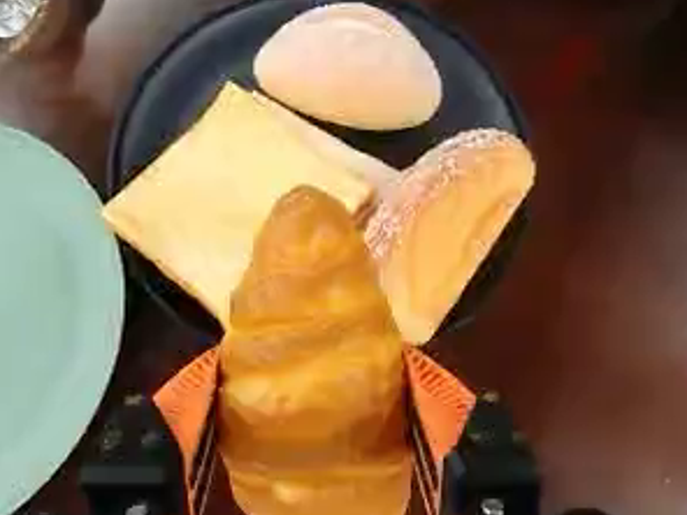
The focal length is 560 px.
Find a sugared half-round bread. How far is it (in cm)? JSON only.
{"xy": [432, 233], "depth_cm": 27.9}
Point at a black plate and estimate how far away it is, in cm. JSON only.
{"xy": [214, 52], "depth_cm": 36.8}
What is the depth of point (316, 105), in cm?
33.2
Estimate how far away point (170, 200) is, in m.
0.31
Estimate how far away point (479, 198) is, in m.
0.29
